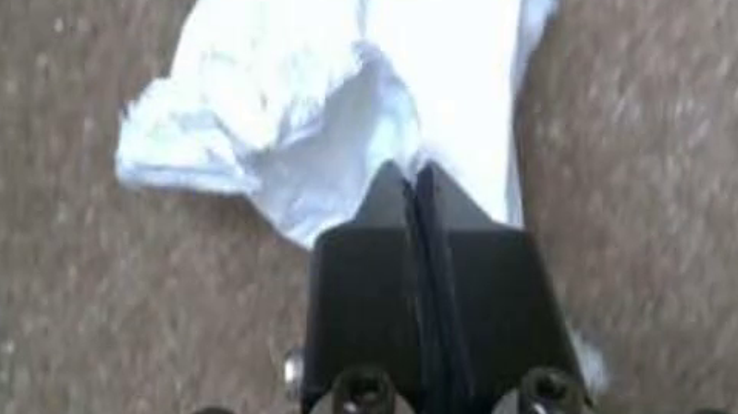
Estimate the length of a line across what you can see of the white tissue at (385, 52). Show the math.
Physical size ≈ 7.8 cm
Edge pixels: (168, 75), (541, 36)
Apparent size = sqrt((541 - 168)^2 + (75 - 36)^2) = 375 px
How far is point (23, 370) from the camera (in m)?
0.149
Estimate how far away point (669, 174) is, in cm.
15.8
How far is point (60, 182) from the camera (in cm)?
15.5
